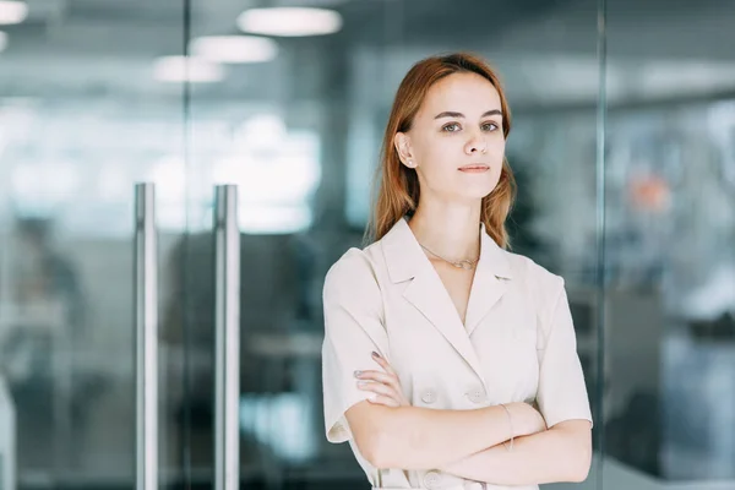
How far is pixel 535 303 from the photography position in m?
2.27

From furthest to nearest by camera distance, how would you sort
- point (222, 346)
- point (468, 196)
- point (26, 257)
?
1. point (26, 257)
2. point (222, 346)
3. point (468, 196)

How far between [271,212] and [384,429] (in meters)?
1.71

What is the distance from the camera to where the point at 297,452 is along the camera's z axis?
12.3ft

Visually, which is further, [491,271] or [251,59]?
[251,59]

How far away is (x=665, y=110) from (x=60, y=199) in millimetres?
2056

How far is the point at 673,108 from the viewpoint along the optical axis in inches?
154

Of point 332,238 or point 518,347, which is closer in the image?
point 518,347

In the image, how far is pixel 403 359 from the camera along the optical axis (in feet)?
7.08

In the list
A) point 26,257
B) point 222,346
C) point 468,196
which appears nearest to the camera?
point 468,196

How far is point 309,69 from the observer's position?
3693mm

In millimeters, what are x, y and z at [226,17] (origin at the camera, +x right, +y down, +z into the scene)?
(-459, -737, 3648)

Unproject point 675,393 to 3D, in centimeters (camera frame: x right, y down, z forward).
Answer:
(108, 52, 395)

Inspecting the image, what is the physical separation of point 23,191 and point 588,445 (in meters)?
2.07

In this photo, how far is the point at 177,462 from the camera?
3684 millimetres

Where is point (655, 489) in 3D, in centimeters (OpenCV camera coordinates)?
(98, 83, 381)

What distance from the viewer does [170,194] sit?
3.60 m

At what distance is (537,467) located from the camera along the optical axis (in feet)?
7.01

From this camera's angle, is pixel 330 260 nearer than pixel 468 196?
No

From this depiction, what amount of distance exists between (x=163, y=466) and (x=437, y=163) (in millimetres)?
1904

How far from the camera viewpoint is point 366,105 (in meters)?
3.71

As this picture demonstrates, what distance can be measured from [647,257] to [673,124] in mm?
471

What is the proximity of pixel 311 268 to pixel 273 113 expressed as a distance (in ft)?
1.72
